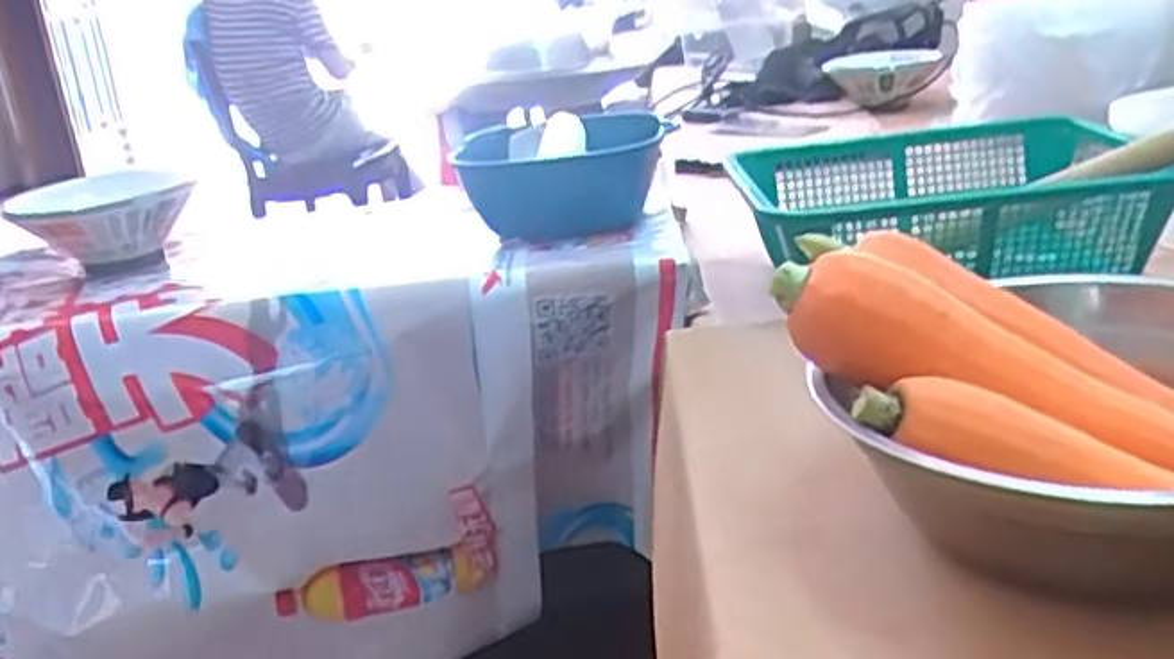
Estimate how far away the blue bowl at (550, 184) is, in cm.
105.8
